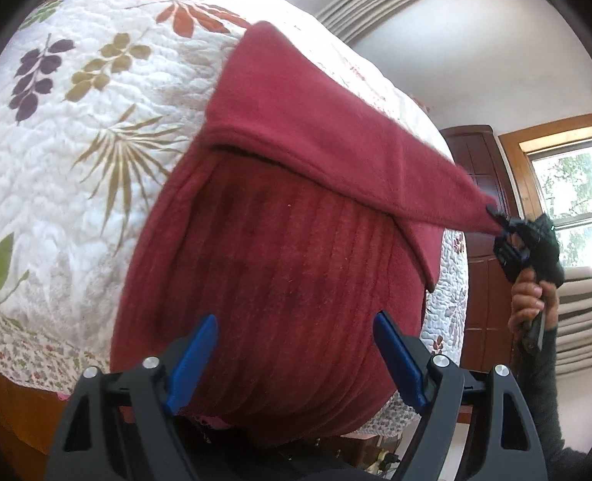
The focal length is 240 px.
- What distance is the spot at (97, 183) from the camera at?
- About 11.0 centimeters from the camera.
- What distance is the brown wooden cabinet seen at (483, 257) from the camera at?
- About 90.8 centimeters from the camera.
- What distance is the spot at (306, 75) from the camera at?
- About 20.5 centimeters from the camera.
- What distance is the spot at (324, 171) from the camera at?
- About 19.0 centimeters from the camera.
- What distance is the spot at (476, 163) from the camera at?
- About 110.3 centimeters from the camera.
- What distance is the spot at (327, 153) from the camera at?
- About 19.5 centimeters from the camera.
